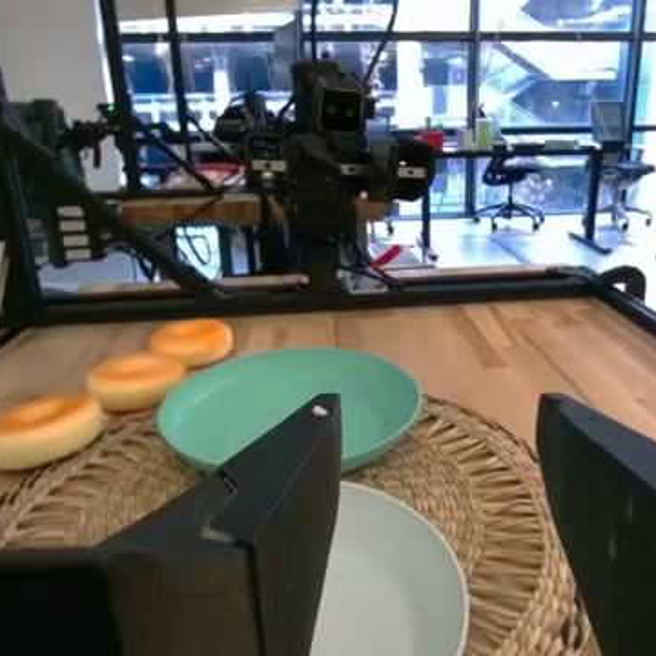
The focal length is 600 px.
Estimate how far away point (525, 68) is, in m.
4.24
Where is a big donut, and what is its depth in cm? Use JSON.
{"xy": [53, 425], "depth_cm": 42.3}
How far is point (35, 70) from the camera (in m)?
3.21
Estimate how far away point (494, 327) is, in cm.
69.9
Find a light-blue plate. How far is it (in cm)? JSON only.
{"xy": [246, 392], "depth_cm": 50.5}
